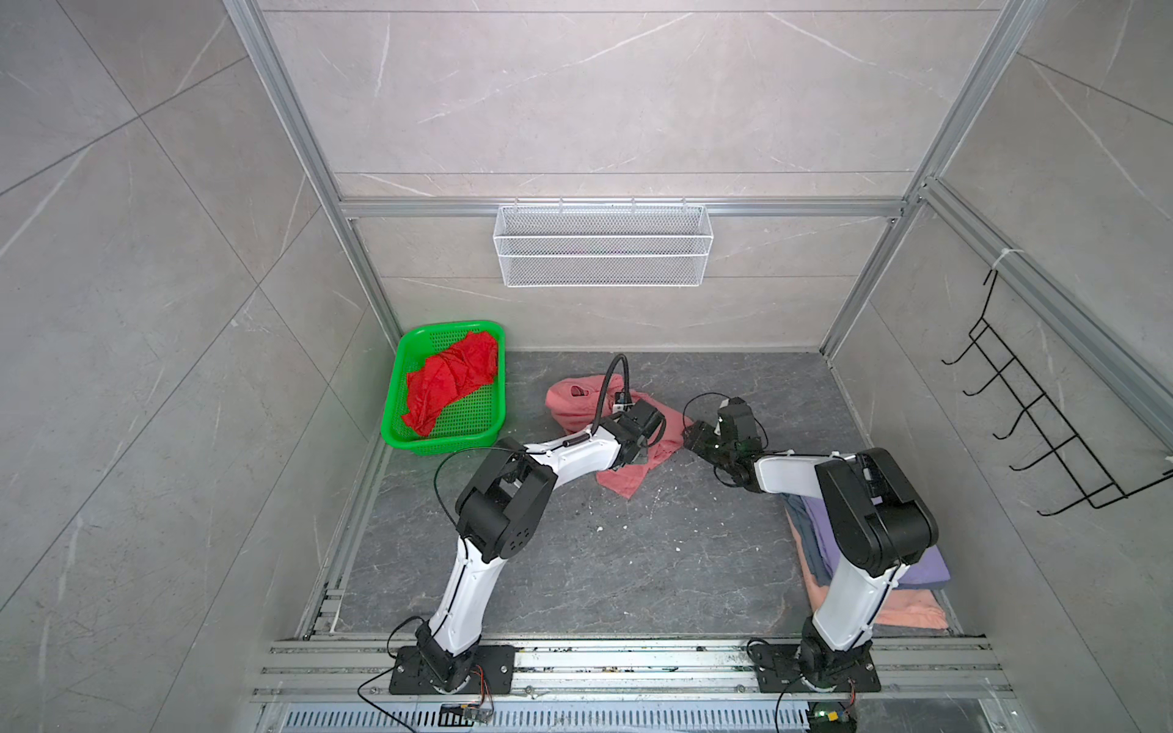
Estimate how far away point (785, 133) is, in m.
0.842
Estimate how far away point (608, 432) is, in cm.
71.8
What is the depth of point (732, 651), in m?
0.776
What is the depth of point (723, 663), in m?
0.762
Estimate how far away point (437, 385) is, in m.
1.065
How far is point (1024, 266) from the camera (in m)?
0.684
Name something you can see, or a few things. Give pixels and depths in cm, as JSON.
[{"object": "black wire hook rack", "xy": [1035, 406], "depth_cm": 69.6}, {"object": "white wire mesh basket", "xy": [549, 250], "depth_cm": 89.8}, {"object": "aluminium rail frame", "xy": [618, 675], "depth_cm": 75.3}]
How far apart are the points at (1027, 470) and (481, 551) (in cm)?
83.6
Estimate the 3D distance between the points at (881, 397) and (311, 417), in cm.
127.7
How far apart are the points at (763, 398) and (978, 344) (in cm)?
43.9
